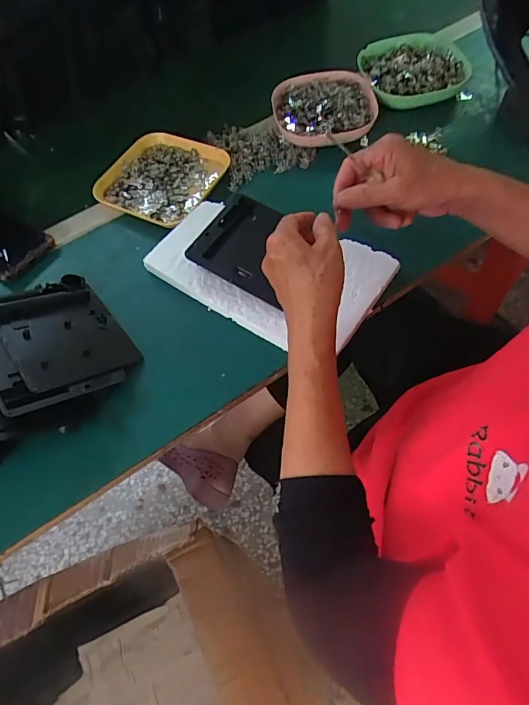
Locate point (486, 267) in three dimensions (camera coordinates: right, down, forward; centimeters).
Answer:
(27.7, -10.6, 56.4)

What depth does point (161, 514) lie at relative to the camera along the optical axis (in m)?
1.085

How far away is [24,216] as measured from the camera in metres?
0.639

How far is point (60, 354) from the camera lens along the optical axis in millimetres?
440

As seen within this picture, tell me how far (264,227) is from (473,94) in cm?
37.9

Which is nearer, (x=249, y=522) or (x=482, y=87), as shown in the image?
(x=482, y=87)

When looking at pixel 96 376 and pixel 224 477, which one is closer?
pixel 96 376

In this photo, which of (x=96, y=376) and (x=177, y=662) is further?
(x=177, y=662)

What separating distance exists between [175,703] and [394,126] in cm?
84.8

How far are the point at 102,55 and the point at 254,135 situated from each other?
286 millimetres

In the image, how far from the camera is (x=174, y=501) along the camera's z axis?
1.096 meters

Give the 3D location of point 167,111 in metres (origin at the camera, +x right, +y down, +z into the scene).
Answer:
(-0.177, -0.442, 0.830)

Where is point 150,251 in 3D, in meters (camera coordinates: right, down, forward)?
(-0.134, -0.120, 0.535)

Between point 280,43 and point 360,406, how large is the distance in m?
0.824

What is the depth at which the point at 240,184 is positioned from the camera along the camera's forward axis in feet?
1.909

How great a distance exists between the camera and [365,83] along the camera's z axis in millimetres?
632

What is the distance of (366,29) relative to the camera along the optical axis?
3.375ft

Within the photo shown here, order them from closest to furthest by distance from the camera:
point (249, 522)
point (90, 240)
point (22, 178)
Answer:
point (90, 240), point (22, 178), point (249, 522)

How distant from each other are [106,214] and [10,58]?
0.269 metres

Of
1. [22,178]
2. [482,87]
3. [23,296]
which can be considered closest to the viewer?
[23,296]

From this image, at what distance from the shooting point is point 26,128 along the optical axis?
26.68 inches

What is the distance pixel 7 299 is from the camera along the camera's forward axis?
0.458 metres

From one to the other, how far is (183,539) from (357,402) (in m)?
0.762
